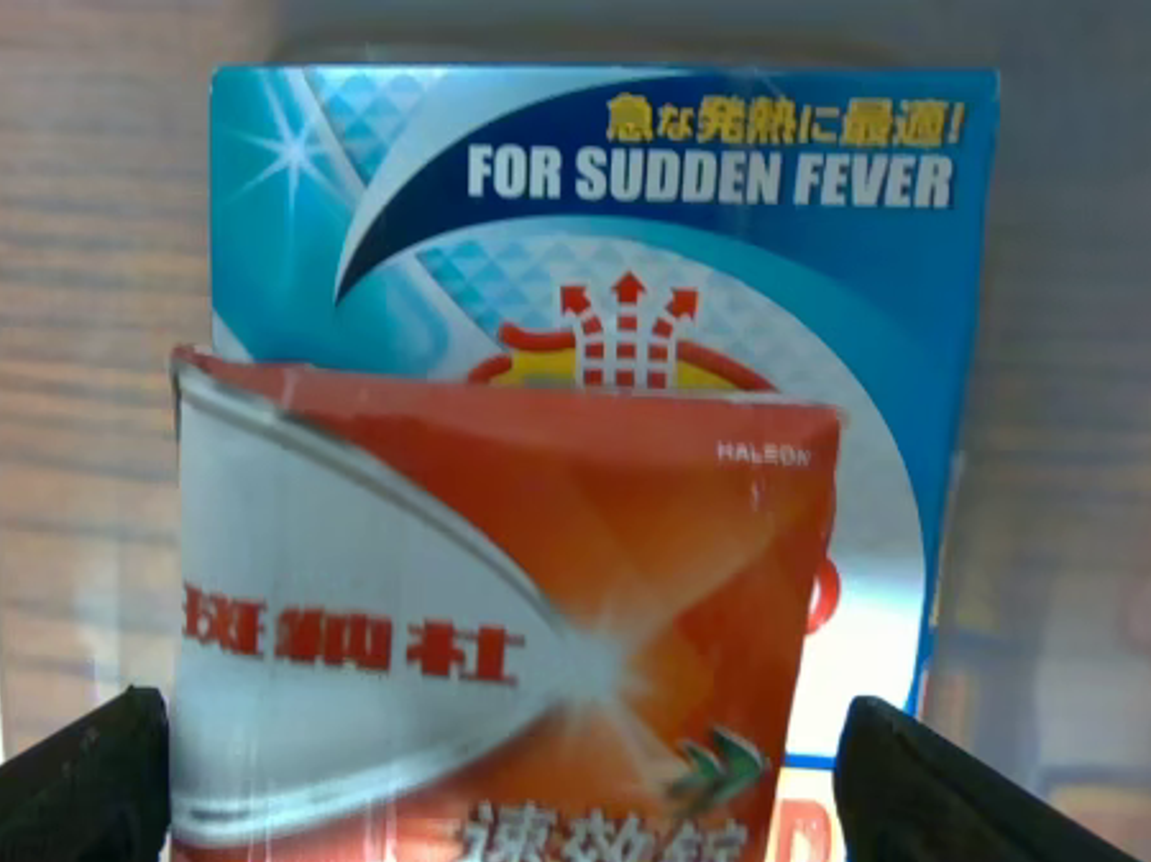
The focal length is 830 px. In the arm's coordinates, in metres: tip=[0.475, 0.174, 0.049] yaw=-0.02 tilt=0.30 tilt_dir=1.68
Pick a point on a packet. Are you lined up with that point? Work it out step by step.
Packet: at (500, 566)
Going straight down, the gripper lands at: (499, 761)
Offset right in the image ≈ 0.000 m
Offset up in the image ≈ 0.024 m
Image right, in the arm's axes = (cos(yaw), sin(yaw)) = (cos(-0.02), sin(-0.02)) = (1.000, -0.020)
Image up, in the arm's axes = (-sin(yaw), cos(yaw)) = (0.020, 1.000)
Move = offset right · image right + offset up · image up = 0.000 · (1.000, -0.020) + 0.024 · (0.020, 1.000) = (0.000, 0.024) m
New position = tip + move = (0.475, 0.174) + (0.000, 0.024) = (0.475, 0.198) m
Distance to move = √(0.000² + 0.024²) = 0.024 m
Lined up (within 0.02 m)? 0.024 ≥ 0.02, so no
